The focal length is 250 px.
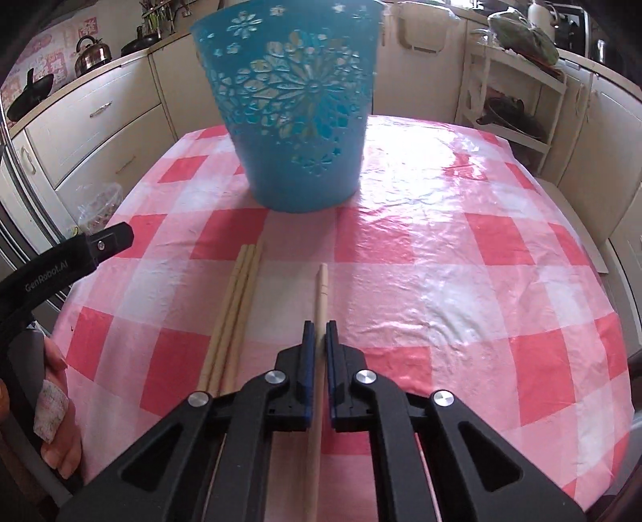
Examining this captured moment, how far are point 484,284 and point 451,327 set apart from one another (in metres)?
0.045

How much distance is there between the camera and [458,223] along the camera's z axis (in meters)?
0.176

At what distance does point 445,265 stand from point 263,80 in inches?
6.34

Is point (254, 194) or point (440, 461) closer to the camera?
point (440, 461)

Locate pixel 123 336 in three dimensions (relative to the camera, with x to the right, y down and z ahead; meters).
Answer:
(-0.141, 0.048, 0.130)

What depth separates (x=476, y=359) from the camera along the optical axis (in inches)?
4.39

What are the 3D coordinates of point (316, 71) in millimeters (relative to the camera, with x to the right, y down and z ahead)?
(-2, -106, 101)

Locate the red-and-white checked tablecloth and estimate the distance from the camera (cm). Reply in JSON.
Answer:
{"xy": [462, 249], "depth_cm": 16.0}

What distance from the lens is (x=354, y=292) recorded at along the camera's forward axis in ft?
0.480

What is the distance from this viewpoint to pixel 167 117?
1010 millimetres

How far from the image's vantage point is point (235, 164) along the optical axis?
250 mm

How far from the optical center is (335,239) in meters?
0.174

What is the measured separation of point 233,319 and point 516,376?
6.82 inches

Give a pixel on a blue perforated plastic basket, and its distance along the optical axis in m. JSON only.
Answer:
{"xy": [299, 109], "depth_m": 0.120}

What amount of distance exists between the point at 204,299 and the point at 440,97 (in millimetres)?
1113

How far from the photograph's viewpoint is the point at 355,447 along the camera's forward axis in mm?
93

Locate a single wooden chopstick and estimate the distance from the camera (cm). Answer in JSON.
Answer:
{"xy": [322, 289], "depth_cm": 14.8}

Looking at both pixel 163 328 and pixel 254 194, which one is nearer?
pixel 163 328

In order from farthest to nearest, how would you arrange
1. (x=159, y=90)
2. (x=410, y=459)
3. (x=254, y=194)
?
(x=159, y=90) → (x=254, y=194) → (x=410, y=459)

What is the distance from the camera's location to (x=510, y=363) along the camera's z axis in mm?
105
